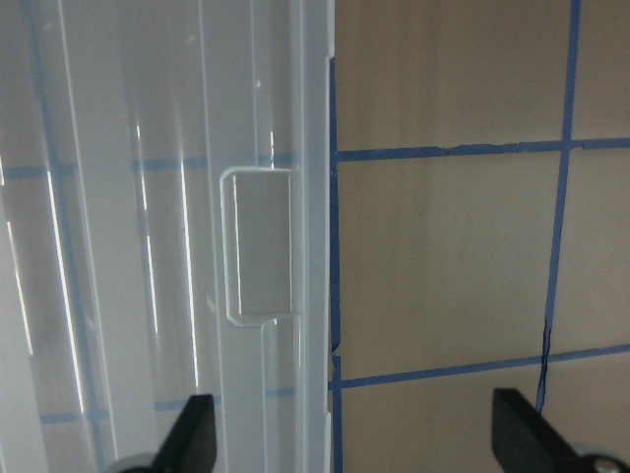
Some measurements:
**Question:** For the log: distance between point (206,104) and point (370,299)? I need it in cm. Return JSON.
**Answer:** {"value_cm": 24}

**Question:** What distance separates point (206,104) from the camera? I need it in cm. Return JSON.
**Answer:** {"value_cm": 40}

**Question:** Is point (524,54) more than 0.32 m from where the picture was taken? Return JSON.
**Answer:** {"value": true}

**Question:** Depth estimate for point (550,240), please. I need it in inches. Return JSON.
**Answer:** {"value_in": 19}

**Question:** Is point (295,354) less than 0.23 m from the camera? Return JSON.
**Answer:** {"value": false}

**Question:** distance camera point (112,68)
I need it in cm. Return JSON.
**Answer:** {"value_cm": 38}

